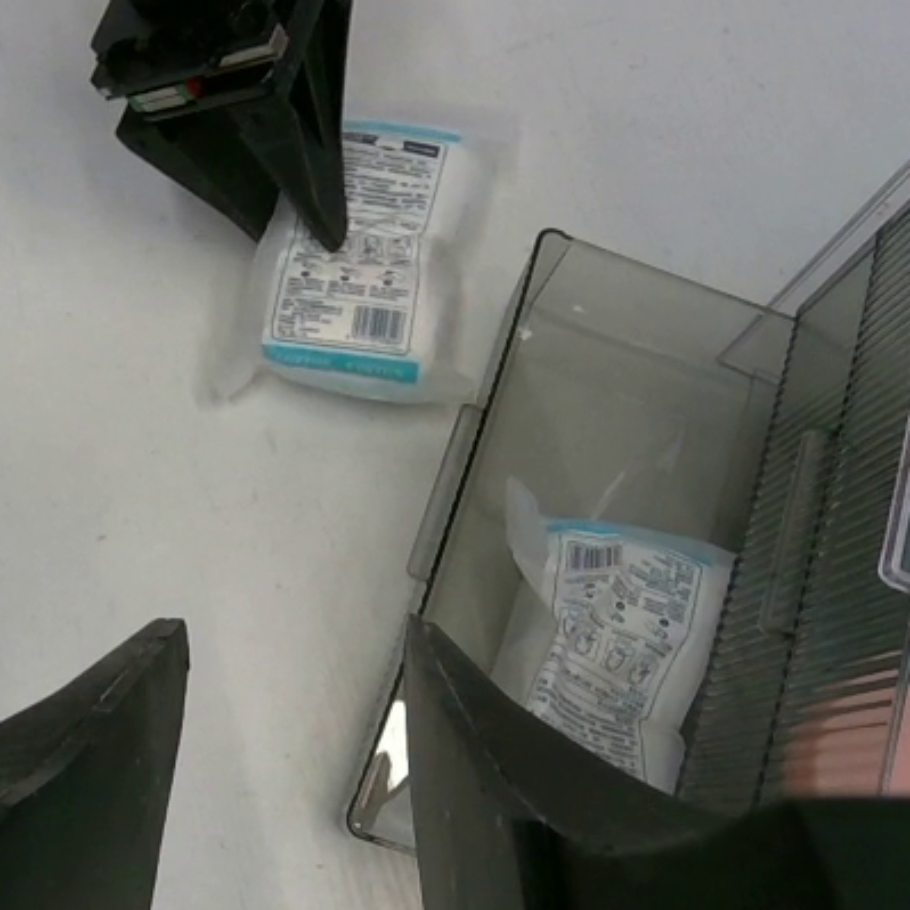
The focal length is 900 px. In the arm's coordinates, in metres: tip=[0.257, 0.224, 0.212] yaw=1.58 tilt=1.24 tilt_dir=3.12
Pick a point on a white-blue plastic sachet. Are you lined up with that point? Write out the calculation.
White-blue plastic sachet: pixel (621, 635)
Spot straight below the gripper: (258, 770)
Error right in the image ~ 0.120 m
Error up in the image ~ 0.041 m
Image right, in the arm's axes = (cos(yaw), sin(yaw)) = (cos(1.58), sin(1.58)) = (-0.009, 1.000)
Image up, in the arm's axes = (-sin(yaw), cos(yaw)) = (-1.000, -0.009)
Move = error right * image right + error up * image up = 0.120 * (-0.009, 1.000) + 0.041 * (-1.000, -0.009) = (-0.042, 0.120) m
Target = tip + move = (0.257, 0.224) + (-0.042, 0.120) = (0.215, 0.344) m
Distance to move = sqrt((-0.042)**2 + 0.120**2) = 0.127 m
Lined up (within 0.02 m)? 0.127 >= 0.02, so no
